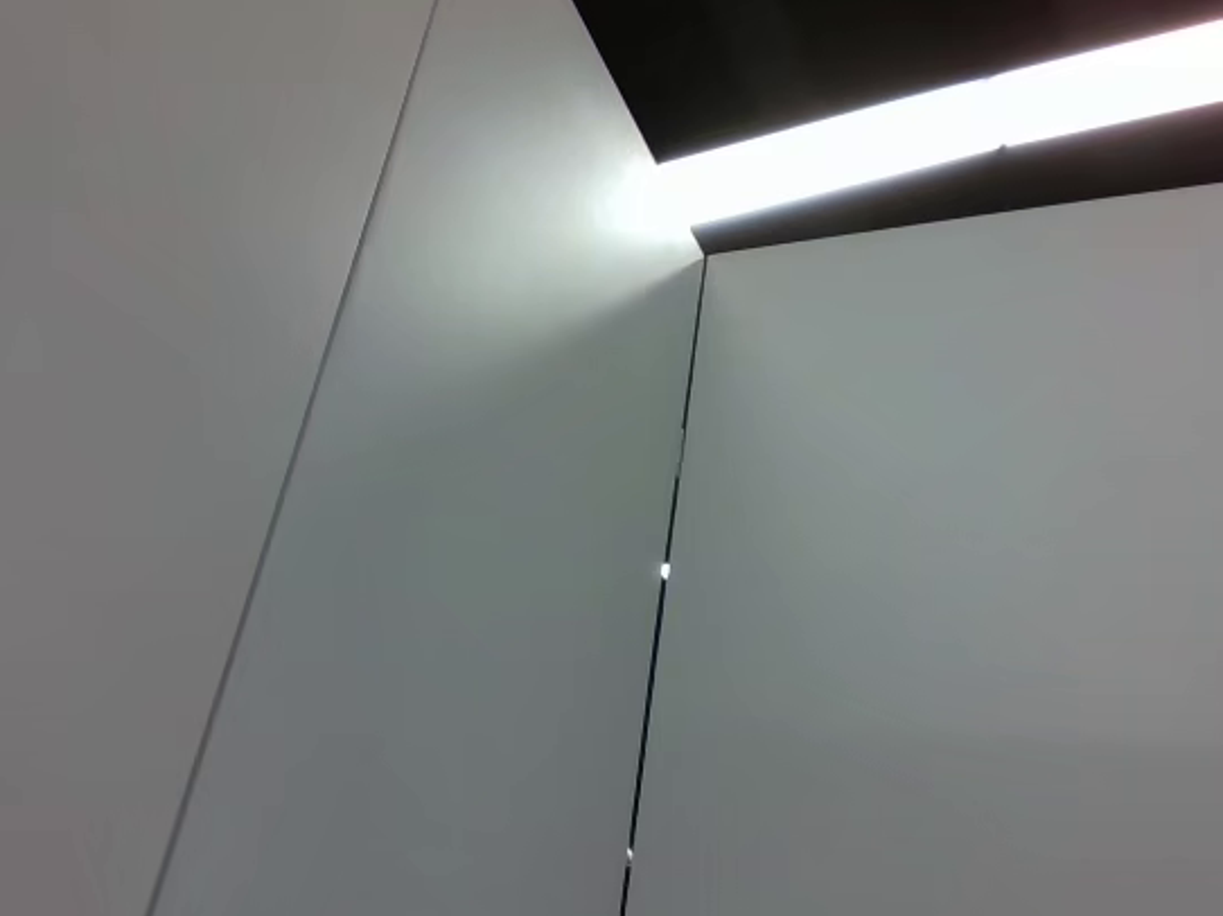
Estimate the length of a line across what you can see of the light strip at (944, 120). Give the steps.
Physical span ≈ 12.9 cm
Edges: (937, 91), (953, 159)
Span in the image = √((953 - 937)² + (159 - 91)²) = 70 px
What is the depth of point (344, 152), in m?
0.654
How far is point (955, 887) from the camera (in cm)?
76.4
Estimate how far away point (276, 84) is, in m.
0.609
